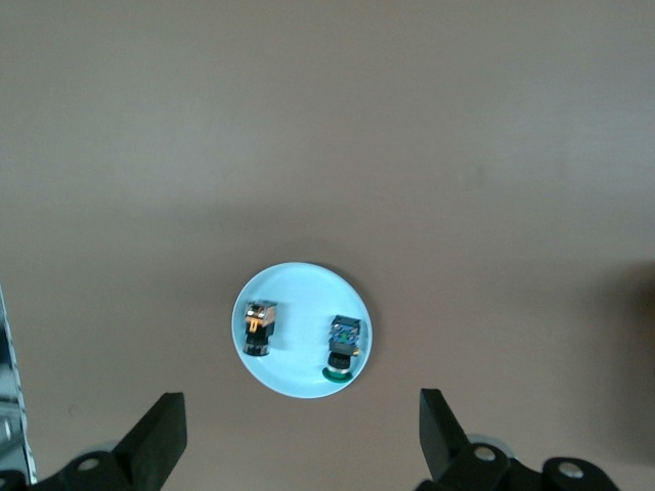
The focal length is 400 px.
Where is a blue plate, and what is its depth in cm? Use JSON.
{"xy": [310, 294], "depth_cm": 50.4}
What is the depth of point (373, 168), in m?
0.463
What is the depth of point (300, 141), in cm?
47.3
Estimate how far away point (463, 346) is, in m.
0.485
